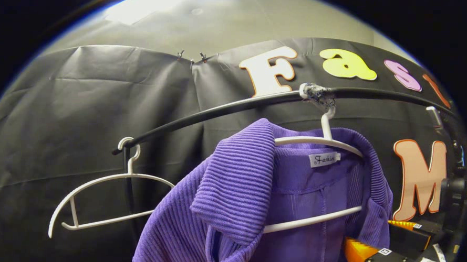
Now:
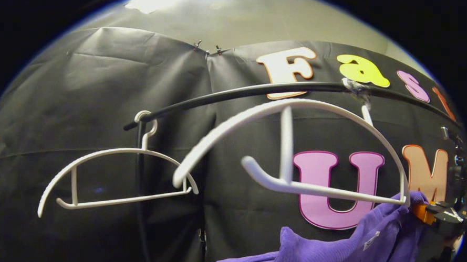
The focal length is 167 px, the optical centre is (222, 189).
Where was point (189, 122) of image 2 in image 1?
[177, 137]
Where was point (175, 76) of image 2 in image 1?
[159, 92]
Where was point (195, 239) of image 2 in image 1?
hidden
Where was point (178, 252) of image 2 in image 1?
hidden
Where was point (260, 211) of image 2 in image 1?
hidden
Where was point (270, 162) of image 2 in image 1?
hidden
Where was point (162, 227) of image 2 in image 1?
hidden
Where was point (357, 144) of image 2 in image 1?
hidden
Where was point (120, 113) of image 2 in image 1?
[108, 137]
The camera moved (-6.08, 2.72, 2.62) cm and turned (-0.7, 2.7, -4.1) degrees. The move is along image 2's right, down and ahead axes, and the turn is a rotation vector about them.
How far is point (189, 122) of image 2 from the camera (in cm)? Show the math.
In image 1: (177, 137)
Lens distortion: too large to triangulate
Depth by eye ≈ 53.3 cm
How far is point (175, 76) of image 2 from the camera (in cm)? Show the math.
In image 1: (159, 92)
Lens distortion: too large to triangulate
Depth by eye ≈ 48.3 cm
